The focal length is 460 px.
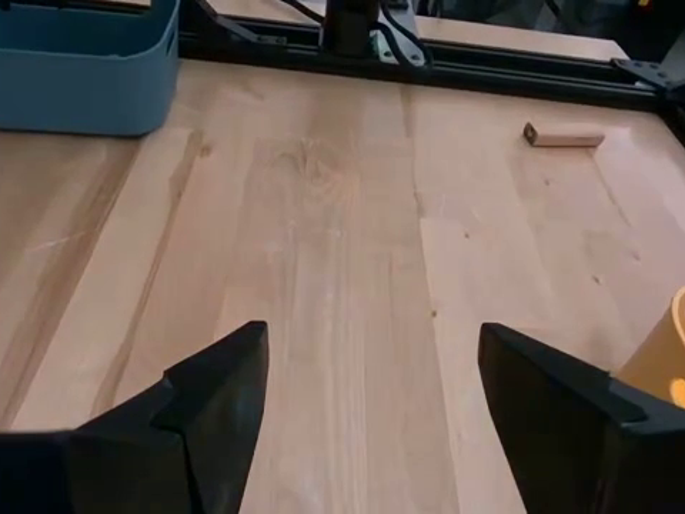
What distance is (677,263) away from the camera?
378 mm

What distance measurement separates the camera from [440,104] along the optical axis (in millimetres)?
491

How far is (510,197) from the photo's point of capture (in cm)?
40.5

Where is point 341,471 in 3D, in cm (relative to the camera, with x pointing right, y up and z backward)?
(-0.1, -11.2, -23.9)

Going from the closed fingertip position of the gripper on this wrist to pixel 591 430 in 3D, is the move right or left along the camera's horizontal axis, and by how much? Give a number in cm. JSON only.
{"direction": "right", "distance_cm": 2.9}

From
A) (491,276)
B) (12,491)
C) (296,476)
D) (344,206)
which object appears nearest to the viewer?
(12,491)

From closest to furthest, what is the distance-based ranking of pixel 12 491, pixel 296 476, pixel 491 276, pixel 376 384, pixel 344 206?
pixel 12 491
pixel 296 476
pixel 376 384
pixel 491 276
pixel 344 206

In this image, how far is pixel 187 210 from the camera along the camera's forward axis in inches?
13.57

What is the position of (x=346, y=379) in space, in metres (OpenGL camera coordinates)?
(0.002, -0.072, -0.273)

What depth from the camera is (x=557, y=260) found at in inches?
14.26

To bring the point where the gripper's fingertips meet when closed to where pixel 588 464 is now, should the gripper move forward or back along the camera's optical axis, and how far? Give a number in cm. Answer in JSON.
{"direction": "back", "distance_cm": 4.2}

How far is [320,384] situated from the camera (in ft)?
0.88

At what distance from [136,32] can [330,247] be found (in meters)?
0.30

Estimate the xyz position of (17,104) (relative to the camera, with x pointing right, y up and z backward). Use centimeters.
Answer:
(-25.4, 11.9, -34.8)

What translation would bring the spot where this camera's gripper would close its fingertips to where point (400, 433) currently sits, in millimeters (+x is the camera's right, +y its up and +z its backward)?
(26, -79, -147)

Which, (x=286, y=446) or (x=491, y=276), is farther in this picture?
(x=491, y=276)

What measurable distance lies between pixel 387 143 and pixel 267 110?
4.72 inches

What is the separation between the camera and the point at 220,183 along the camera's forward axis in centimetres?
36.9

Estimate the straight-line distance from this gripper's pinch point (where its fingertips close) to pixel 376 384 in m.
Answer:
0.17

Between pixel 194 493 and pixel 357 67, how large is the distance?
49.8cm

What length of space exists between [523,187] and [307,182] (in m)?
0.19

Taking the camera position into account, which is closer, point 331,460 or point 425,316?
point 331,460

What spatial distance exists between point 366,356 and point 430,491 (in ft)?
0.27

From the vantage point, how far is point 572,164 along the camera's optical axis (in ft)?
1.47

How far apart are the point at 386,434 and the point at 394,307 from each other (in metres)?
0.09

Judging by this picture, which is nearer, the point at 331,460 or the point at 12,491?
the point at 12,491

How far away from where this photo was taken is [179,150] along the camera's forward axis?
38.9 cm
